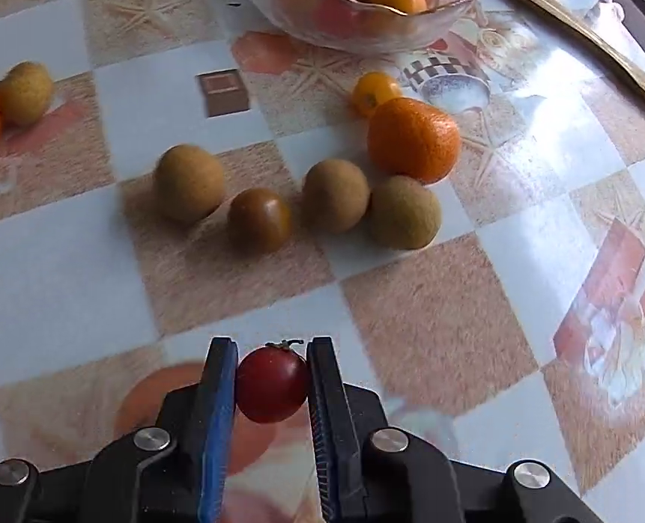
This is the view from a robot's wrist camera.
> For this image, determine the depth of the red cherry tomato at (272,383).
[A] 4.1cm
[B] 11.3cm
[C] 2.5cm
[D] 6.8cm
[B] 11.3cm
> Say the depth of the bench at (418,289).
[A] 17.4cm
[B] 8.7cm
[A] 17.4cm
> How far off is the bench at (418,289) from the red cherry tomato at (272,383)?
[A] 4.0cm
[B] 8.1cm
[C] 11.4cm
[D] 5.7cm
[B] 8.1cm
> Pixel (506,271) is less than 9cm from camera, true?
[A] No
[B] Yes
[A] No
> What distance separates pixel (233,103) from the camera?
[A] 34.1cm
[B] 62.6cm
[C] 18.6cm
[C] 18.6cm
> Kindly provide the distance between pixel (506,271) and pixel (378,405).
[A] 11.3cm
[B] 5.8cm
[A] 11.3cm
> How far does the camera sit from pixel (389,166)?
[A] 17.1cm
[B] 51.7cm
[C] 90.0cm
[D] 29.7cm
[A] 17.1cm
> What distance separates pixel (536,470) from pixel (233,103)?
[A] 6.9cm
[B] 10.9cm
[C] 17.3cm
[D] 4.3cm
[C] 17.3cm
